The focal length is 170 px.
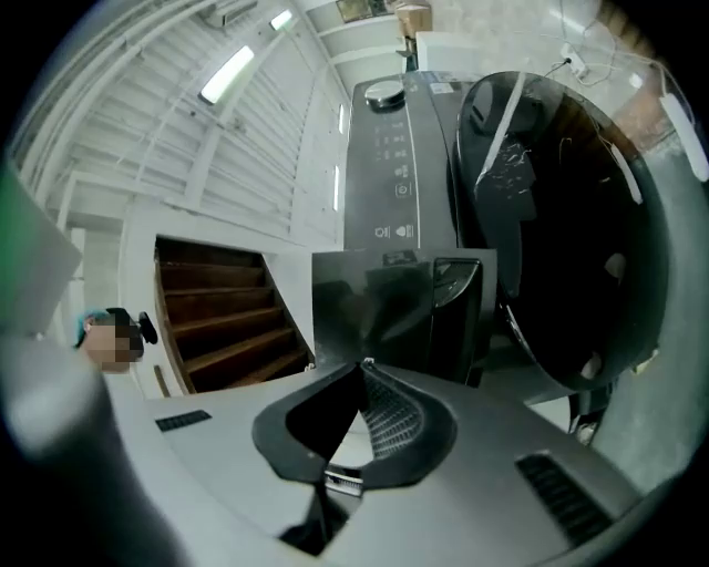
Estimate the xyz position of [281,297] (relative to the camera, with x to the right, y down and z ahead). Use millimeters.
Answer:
(-912, 177, 1865)

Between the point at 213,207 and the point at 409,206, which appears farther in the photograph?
the point at 213,207

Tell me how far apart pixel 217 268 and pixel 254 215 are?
962 mm

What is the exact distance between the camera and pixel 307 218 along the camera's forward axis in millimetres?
3103

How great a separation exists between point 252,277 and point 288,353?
944 millimetres

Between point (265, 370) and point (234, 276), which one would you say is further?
point (234, 276)

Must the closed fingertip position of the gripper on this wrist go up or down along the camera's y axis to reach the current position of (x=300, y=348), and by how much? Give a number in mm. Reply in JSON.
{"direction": "down", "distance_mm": 690}

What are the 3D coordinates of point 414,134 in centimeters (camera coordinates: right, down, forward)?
(7.3, -19.6, 17.4)

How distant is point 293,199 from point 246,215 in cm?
107.6

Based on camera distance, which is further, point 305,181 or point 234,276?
point 305,181

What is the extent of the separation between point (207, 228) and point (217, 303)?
2.212 ft

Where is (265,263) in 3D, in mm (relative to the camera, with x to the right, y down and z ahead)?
(-1172, -241, 1923)

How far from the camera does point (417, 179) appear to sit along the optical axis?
17.5cm

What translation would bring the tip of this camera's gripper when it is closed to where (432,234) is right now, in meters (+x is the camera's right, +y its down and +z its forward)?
(0.088, -0.106, 0.067)

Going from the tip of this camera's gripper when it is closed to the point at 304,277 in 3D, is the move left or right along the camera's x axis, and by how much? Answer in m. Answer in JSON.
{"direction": "left", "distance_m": 0.628}

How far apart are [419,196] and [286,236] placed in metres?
2.80

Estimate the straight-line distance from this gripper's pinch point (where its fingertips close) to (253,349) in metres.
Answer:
1.51

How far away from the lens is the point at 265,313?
1553 millimetres

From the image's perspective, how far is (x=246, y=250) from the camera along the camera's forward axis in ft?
5.52

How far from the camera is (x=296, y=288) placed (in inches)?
73.49

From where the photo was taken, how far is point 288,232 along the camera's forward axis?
8.603 feet

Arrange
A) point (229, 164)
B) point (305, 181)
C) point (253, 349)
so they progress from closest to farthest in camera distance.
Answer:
point (253, 349), point (229, 164), point (305, 181)

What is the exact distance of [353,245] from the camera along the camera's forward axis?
0.667ft

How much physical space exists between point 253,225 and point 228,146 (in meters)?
1.03

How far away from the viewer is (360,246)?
200mm

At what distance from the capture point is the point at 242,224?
1515 mm

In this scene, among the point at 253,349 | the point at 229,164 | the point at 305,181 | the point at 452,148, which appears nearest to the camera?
the point at 452,148
